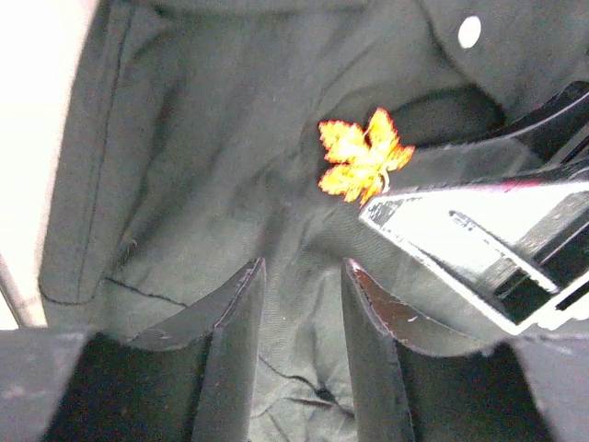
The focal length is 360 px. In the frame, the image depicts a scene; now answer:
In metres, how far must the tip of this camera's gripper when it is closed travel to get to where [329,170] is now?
0.055

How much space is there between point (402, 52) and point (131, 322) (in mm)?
182

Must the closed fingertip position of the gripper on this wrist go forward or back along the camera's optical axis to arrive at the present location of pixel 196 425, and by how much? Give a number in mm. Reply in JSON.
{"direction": "back", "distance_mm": 82}

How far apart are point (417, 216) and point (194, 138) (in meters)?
0.098

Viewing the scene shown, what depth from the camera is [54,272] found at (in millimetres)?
152

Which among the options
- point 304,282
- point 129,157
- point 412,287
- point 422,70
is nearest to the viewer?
point 129,157

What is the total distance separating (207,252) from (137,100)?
7.6 centimetres

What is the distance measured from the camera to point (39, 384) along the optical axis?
0.031 metres

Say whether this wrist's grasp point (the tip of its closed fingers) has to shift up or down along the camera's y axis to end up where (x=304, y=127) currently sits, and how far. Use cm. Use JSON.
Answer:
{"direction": "up", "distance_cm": 6.2}

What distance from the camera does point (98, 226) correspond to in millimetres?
142

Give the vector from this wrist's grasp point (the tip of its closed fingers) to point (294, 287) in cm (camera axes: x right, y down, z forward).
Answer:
(-0.3, 1.7, 4.6)

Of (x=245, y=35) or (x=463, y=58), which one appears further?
(x=463, y=58)

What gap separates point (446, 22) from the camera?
0.161 meters

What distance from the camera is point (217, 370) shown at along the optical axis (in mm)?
73

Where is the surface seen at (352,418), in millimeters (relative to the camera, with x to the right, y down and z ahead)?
(38, 141, 255)

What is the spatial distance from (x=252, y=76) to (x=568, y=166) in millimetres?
128

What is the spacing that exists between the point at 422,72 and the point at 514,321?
119mm

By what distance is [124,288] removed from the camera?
0.171 meters

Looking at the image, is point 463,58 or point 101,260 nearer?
point 101,260

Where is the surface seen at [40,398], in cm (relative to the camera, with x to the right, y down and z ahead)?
(-2.2, 1.5, 3.1)

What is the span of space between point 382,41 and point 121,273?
15.8cm

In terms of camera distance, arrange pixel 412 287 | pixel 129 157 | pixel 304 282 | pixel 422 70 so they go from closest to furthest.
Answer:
1. pixel 129 157
2. pixel 422 70
3. pixel 304 282
4. pixel 412 287

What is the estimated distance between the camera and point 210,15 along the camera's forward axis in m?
0.134

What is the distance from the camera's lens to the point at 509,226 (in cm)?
14.4

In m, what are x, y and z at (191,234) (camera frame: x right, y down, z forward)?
(-0.050, 0.006, 0.169)

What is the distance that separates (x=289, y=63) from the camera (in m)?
0.146

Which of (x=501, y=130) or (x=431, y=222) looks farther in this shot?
(x=501, y=130)
